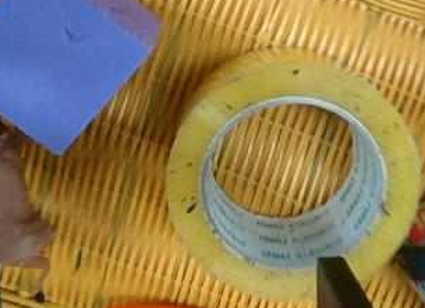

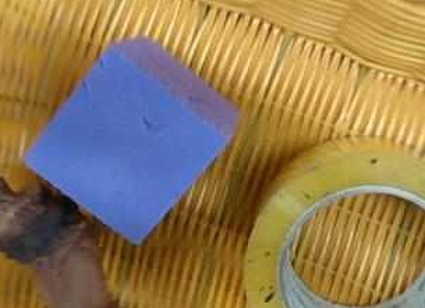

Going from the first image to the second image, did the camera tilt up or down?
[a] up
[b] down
a
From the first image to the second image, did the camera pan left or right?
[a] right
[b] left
b
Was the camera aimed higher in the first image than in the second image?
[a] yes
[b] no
b
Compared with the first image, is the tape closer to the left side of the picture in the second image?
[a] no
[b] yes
a
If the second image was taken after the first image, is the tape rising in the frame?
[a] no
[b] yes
a
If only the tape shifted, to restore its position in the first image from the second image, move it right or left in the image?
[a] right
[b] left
b
